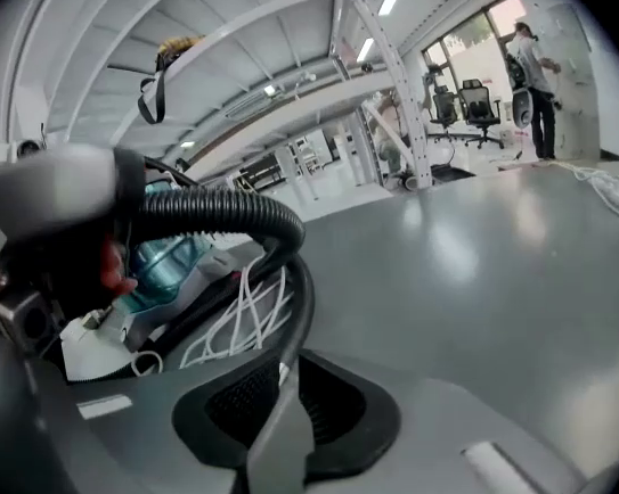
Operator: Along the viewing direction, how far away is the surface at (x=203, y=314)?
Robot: Around 30.6 centimetres
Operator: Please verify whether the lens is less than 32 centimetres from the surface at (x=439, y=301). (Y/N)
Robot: Y
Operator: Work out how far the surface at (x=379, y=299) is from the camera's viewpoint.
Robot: Around 23.7 centimetres
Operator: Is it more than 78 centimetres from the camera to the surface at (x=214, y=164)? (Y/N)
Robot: N
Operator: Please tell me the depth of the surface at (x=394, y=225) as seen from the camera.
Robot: Around 38.2 centimetres
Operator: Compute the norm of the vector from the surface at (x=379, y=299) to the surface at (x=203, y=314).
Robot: Around 33.8 centimetres
